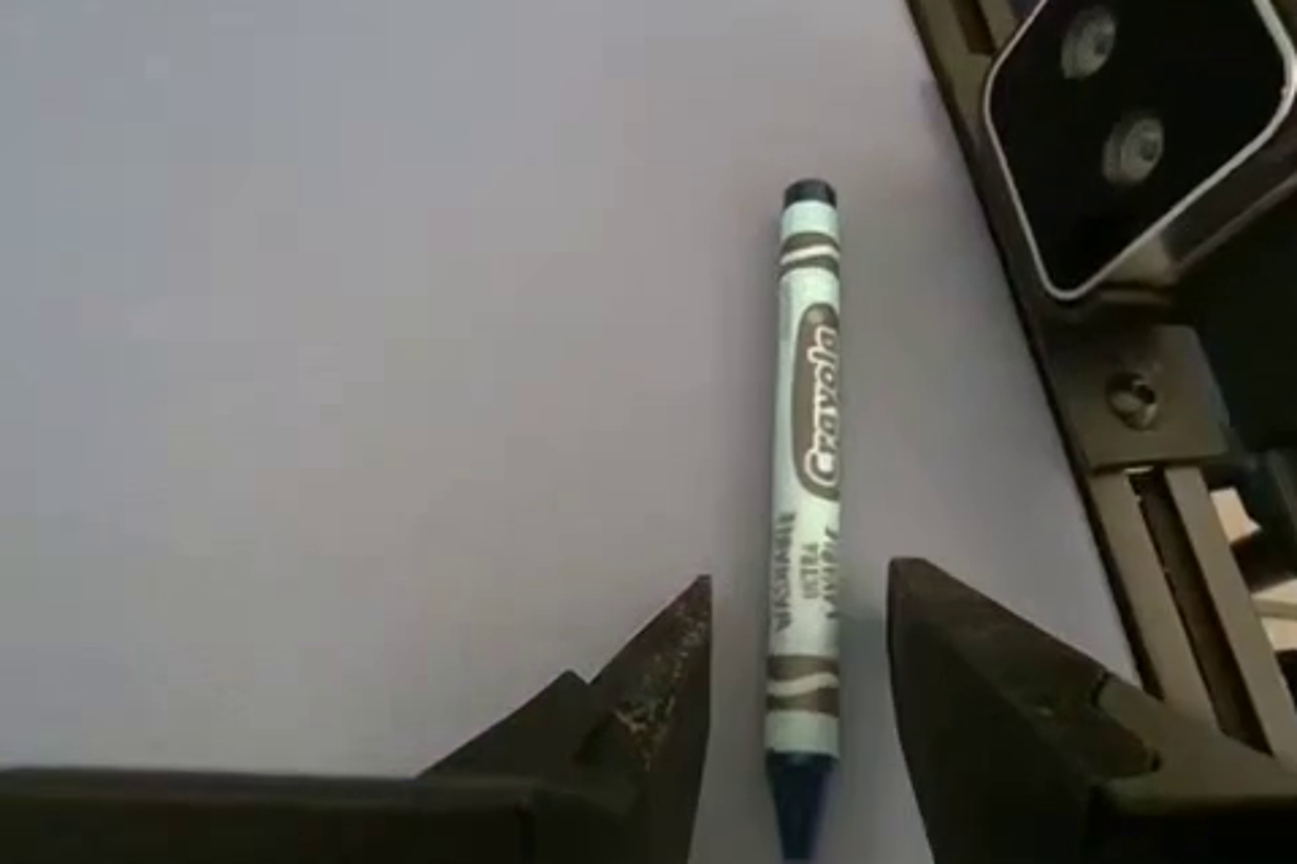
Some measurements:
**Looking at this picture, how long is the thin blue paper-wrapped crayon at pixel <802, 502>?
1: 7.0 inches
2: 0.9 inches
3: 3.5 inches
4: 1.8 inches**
3

